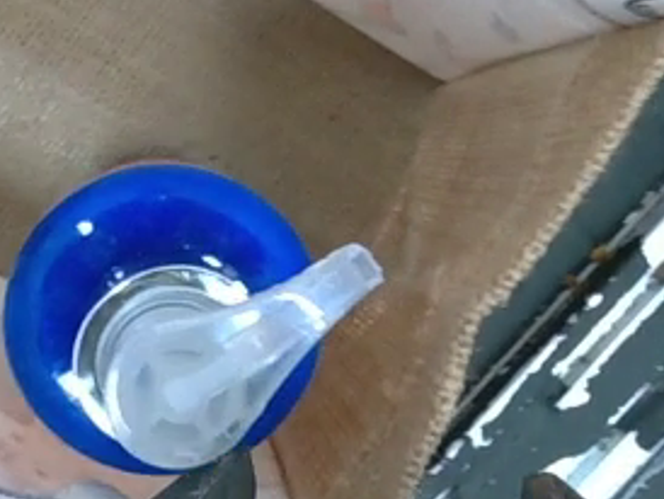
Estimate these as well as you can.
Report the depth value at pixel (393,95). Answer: Around 30.2 cm.
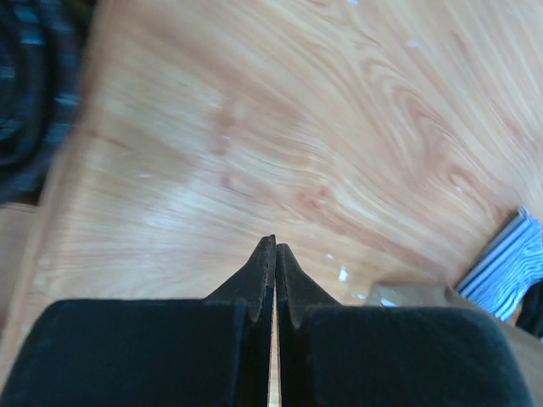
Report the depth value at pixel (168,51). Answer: Around 16.5 cm.
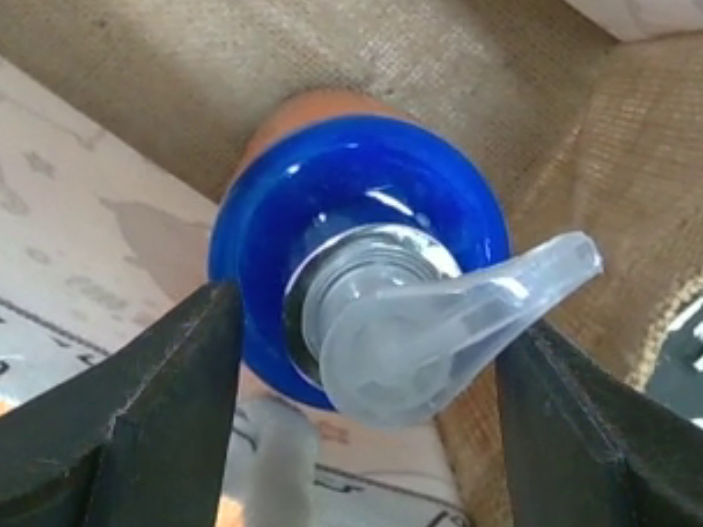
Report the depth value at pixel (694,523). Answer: Around 6.1 cm.
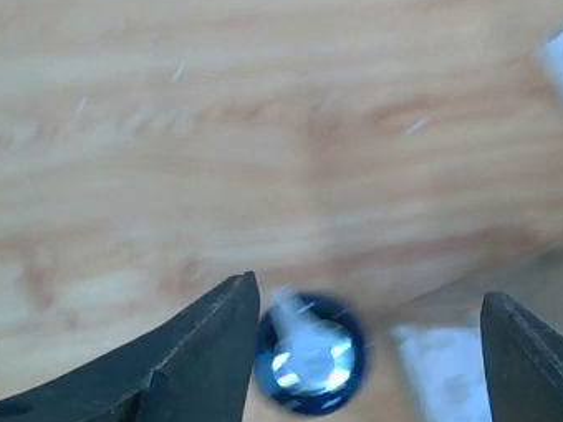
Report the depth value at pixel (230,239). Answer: Around 42.7 cm.
